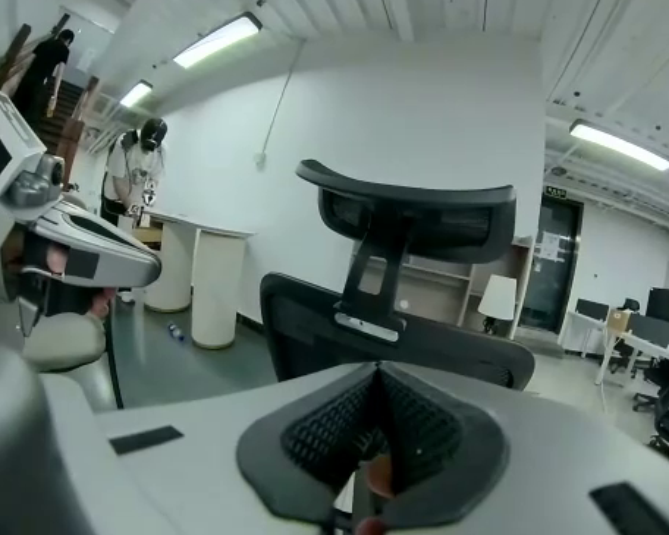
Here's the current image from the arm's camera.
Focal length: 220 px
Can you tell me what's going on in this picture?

A wide-angle view of a white-walled office shows a black mesh chair with a headrest in front of the gripper, a person wearing dark headgear near a table on the left, and desks with monitors on the right.

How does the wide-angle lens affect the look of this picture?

Fisheye distortion, tilted and curved lines

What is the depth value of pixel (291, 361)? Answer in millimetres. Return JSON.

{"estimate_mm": 482}

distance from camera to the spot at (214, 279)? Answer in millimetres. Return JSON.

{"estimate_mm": 1344}

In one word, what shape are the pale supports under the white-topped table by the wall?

Cylindrical

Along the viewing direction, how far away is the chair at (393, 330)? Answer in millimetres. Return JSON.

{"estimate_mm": 273}

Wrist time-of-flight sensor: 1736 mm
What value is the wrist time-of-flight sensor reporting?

The wrist time-of-flight sensor reports 1736 mm.

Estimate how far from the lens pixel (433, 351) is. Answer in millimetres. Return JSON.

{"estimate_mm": 266}

